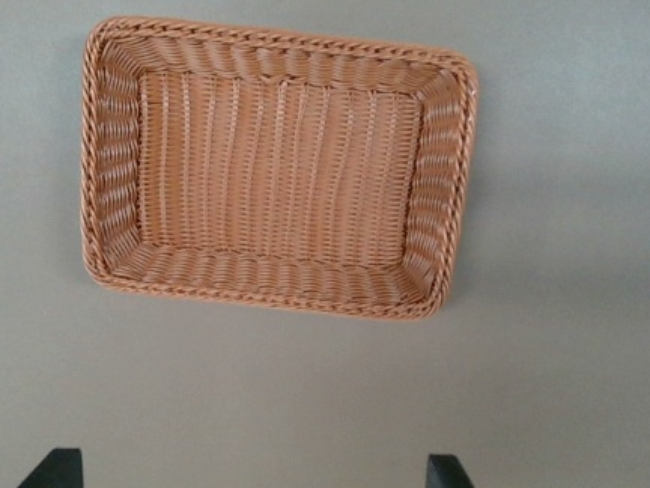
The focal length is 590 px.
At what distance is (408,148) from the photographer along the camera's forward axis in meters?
0.58

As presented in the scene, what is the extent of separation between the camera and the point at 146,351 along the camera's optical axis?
61.4 cm

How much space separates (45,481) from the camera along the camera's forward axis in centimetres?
12.6

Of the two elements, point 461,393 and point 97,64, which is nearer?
point 97,64

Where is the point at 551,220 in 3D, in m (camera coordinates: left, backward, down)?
(-0.229, -0.605, -0.023)

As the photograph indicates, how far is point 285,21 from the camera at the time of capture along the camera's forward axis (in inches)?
21.94

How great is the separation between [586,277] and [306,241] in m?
0.29

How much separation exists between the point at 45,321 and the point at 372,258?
1.158ft

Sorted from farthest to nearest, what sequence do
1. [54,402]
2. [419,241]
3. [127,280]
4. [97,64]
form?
[54,402] → [419,241] → [127,280] → [97,64]

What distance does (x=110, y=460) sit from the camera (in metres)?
0.64

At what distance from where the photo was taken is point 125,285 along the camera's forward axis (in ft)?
1.76

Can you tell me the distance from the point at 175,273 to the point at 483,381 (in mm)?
347

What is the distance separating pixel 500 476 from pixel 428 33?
48.1 centimetres

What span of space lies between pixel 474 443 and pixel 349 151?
0.35m

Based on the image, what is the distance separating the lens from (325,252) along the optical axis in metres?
0.60

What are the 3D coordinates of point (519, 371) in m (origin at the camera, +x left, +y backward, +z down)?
(-0.209, -0.634, 0.137)

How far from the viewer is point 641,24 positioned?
57.2cm

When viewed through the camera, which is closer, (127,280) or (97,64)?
(97,64)

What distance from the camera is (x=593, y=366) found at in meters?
0.64

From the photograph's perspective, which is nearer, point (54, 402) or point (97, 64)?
point (97, 64)

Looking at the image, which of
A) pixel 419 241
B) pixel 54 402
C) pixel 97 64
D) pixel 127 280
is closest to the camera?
pixel 97 64

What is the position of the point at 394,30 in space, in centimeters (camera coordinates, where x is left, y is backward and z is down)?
(-6.5, -56.3, -20.1)

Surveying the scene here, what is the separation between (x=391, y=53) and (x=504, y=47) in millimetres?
131
